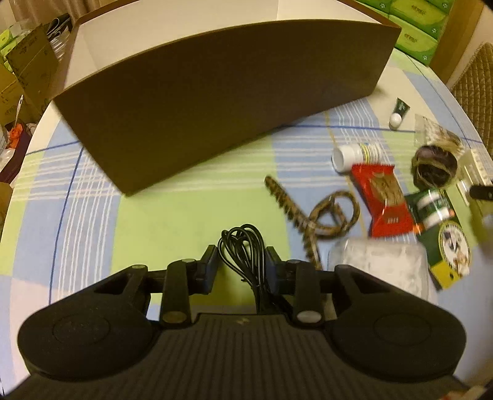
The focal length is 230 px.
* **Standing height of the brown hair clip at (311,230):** 26 millimetres.
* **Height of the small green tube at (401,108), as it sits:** 20 millimetres.
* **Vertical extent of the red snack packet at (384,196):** 28 millimetres.
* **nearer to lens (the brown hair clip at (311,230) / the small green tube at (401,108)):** The brown hair clip.
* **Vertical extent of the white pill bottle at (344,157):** 26 millimetres.
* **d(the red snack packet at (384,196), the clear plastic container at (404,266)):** 61 millimetres.
